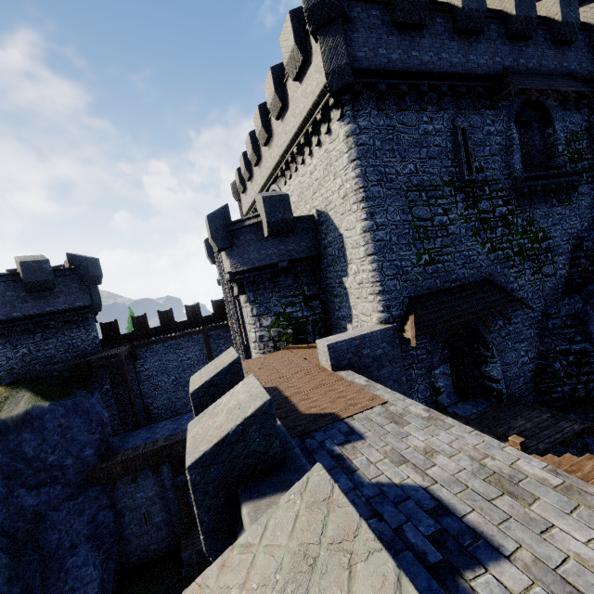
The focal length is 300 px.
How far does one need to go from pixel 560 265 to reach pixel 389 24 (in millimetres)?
13428

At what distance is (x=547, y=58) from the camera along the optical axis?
13.8 meters

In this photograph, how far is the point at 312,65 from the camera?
38.3ft

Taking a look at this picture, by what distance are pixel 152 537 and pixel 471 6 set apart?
28.6m

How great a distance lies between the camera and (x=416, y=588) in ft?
4.62

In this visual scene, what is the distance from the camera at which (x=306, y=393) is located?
29.7 feet

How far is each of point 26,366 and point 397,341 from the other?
2055 cm

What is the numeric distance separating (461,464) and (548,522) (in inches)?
51.6

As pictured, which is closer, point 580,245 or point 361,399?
point 361,399

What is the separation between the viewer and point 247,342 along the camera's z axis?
727 inches

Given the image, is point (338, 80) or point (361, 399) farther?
point (338, 80)

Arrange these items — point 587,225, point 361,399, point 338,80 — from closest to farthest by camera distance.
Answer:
point 361,399 < point 338,80 < point 587,225

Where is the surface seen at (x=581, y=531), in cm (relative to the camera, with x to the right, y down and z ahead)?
(334, 275, 349)

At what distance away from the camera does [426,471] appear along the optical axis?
493 cm

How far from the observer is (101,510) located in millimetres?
14812

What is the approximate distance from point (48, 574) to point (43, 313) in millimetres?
12796

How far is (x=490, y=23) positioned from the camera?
12656 millimetres

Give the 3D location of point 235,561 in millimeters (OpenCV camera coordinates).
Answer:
(-430, 1847, 2070)

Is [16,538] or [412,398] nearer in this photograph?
[412,398]

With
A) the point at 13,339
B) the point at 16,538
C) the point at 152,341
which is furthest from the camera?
the point at 152,341

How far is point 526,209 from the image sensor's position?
45.8 ft

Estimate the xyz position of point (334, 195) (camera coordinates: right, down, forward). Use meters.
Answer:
(1.63, -4.41, 12.89)

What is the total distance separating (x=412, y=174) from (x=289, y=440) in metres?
11.2
